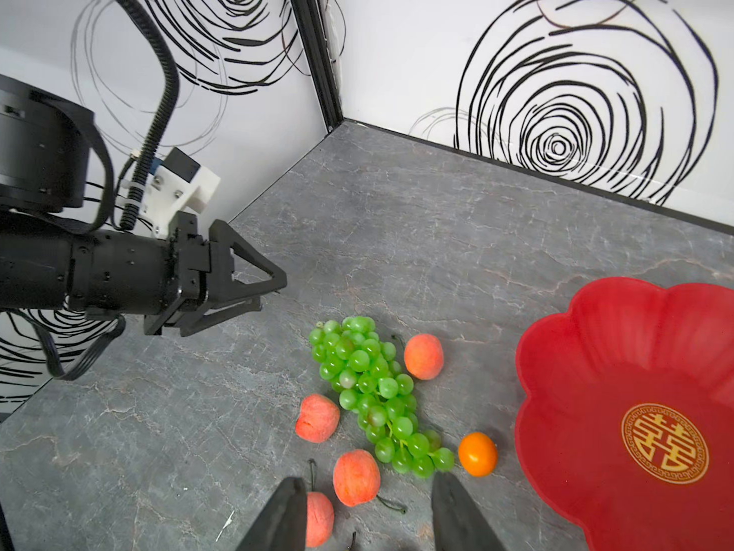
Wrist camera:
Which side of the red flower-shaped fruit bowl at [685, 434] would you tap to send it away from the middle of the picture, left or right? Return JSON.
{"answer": "left"}
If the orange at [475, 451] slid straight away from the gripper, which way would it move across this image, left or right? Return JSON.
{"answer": "right"}
